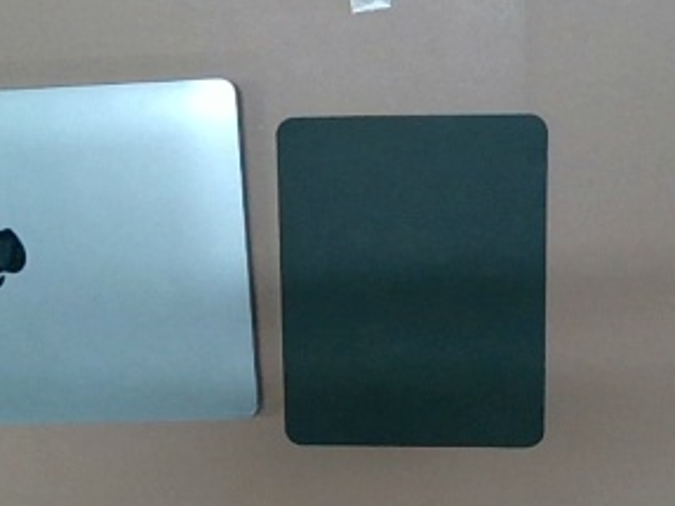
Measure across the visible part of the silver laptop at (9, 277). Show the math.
Actual size ≈ 20.8 cm
Endpoints: (0, 93), (17, 422)
Size in pixels = √((17 - 0)² + (422 - 93)²) = 329 px
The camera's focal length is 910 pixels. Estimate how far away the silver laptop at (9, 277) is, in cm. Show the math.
Depth = focal length · actual size / size in pixels = 910 · 20.8 / 329 = 57.5 cm
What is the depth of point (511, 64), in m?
0.537
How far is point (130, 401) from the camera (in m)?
0.573
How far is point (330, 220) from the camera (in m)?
0.555
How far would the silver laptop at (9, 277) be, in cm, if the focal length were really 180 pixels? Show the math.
Depth = focal length · actual size / size in pixels = 180 · 20.8 / 329 = 11.4 cm
